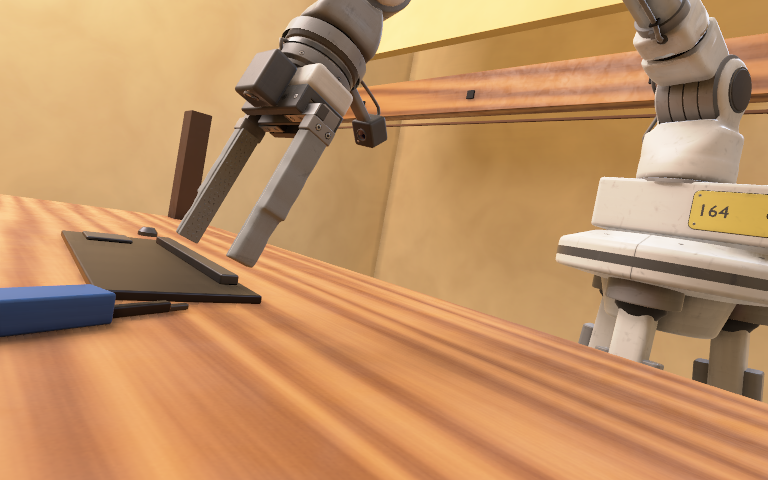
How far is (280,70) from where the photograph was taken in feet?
1.075

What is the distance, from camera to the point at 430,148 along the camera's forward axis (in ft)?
10.497

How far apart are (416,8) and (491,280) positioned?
1.571 m

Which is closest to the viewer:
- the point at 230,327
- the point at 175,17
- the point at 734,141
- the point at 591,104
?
the point at 230,327

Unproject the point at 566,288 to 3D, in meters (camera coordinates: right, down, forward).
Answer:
(0.961, 0.255, 2.417)

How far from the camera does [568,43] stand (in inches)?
100.26

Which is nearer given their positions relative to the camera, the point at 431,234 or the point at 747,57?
the point at 747,57

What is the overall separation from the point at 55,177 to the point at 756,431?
2.480 m

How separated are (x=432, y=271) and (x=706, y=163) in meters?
2.451

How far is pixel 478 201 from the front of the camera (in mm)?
2869

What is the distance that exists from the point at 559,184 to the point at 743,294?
203.7cm

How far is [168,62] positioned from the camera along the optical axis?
90.18 inches

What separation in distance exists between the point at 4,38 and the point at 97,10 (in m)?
0.385

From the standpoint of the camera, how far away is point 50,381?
198 mm

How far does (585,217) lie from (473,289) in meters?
0.789

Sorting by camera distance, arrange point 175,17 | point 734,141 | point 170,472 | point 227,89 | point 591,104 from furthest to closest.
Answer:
point 227,89 → point 175,17 → point 591,104 → point 734,141 → point 170,472

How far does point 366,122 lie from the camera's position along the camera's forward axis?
0.409 metres

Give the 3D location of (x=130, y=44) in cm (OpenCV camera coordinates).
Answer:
(-119.7, -92.3, 216.8)

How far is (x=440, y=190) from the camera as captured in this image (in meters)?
3.097

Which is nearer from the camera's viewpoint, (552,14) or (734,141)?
(734,141)

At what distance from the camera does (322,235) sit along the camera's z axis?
3097 mm

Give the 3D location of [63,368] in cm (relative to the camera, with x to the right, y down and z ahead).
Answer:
(-14.9, 6.0, 21.3)

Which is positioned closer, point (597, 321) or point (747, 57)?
point (597, 321)
